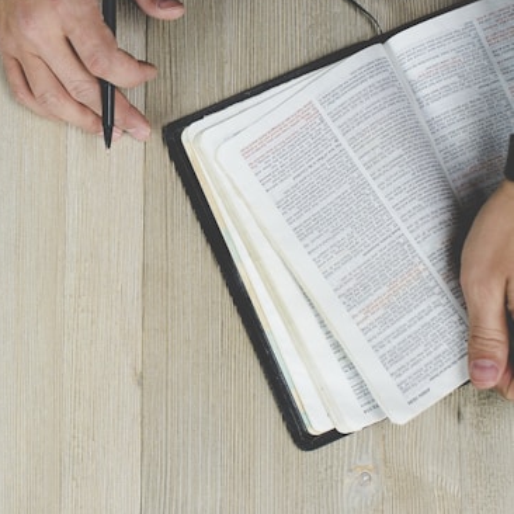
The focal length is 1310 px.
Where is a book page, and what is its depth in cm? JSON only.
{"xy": [361, 223], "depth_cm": 74.6}
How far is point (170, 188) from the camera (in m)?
0.76
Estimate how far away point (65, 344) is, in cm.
74.9
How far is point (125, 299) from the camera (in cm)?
75.2
